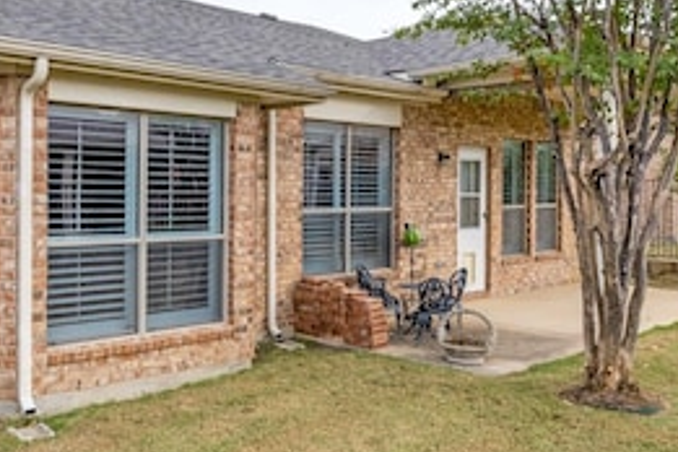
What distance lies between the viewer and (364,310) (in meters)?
8.37

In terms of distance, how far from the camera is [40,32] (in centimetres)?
547

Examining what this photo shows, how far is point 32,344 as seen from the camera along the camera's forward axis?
5409 millimetres

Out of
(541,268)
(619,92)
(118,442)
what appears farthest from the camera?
(541,268)

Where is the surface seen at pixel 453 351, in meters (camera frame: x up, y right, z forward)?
(-1.29, 1.08, 7.93)

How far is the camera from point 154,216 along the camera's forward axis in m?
6.41

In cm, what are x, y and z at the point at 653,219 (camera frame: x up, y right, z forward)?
(8, 252, 674)

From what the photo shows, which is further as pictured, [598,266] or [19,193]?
[598,266]

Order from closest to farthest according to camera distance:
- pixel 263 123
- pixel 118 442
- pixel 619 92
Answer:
pixel 118 442
pixel 619 92
pixel 263 123

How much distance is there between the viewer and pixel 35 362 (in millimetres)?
5450

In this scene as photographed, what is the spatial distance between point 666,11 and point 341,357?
4.32 meters

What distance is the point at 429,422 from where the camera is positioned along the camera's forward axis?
19.6 ft

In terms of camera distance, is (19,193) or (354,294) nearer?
(19,193)

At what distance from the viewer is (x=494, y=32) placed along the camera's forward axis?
6.80 metres

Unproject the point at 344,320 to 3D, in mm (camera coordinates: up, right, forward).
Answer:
(-1082, -23, 8487)

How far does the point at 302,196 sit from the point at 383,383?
2747 millimetres

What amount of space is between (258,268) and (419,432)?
3024 millimetres

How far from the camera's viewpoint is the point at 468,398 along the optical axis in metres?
6.70

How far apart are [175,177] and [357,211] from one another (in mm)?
3606

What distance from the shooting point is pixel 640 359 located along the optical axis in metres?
8.43

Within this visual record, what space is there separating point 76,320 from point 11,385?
78cm

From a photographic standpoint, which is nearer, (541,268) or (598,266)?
(598,266)

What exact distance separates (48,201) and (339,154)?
15.1 feet
